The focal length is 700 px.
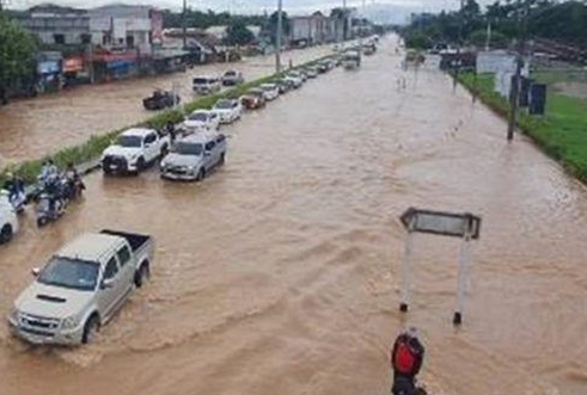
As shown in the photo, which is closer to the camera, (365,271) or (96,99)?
(365,271)

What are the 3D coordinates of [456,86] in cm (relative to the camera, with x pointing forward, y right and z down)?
(6659, 1556, -1066)

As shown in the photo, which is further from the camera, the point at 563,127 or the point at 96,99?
the point at 96,99

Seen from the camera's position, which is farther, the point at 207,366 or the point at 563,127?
the point at 563,127

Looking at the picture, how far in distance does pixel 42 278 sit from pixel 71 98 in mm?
39646

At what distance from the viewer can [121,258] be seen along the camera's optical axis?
13.7 meters

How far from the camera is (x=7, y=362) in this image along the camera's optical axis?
11.7m

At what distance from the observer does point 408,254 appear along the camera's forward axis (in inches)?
545

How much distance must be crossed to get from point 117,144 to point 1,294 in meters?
12.1

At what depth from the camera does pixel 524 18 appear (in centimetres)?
3462

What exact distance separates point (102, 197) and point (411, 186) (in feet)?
36.9

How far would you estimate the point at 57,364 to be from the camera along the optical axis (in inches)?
458

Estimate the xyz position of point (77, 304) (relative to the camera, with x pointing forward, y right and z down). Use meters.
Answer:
(12.11, -3.71, 1.84)

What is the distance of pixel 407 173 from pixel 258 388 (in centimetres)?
1863

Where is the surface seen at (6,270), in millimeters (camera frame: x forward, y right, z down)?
(16102, -6547, 1654)

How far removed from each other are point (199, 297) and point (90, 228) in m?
6.12

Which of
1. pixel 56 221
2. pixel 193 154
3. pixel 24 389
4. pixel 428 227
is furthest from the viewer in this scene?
pixel 193 154

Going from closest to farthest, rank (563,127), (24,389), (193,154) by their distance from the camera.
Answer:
(24,389) < (193,154) < (563,127)

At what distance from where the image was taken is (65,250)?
43.6ft

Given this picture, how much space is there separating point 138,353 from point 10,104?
3769 centimetres

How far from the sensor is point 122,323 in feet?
43.5

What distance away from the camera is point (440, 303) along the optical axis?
1505 cm

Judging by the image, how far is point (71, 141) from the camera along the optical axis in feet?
111
